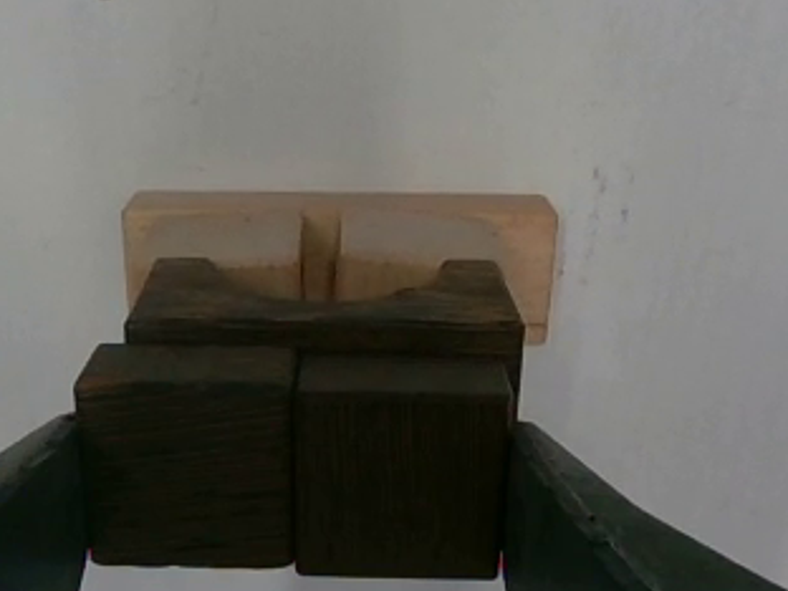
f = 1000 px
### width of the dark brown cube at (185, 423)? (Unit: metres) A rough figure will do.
0.03

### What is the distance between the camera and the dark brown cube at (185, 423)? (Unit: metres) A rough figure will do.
0.14

